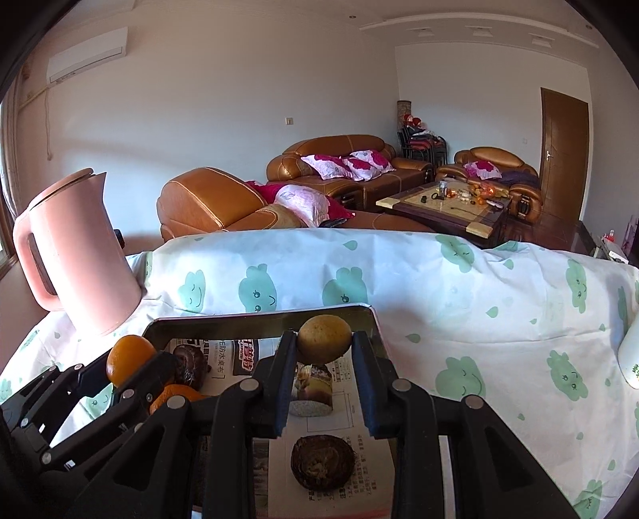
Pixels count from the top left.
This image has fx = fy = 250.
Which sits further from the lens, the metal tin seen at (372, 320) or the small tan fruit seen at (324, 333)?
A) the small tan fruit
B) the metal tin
B)
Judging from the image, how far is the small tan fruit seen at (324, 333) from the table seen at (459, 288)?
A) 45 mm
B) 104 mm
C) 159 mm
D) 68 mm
C)
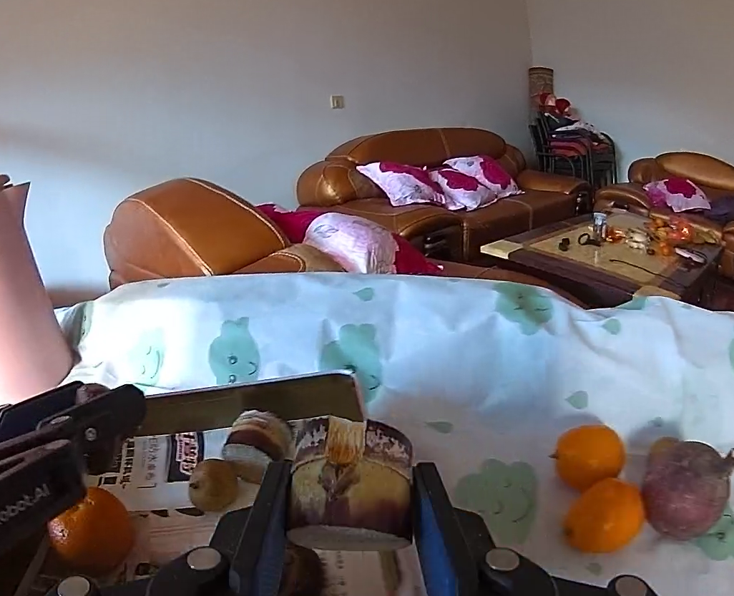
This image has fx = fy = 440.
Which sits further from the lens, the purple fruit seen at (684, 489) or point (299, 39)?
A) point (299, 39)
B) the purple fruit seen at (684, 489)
A)
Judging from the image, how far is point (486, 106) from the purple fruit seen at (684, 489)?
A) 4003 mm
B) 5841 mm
A)
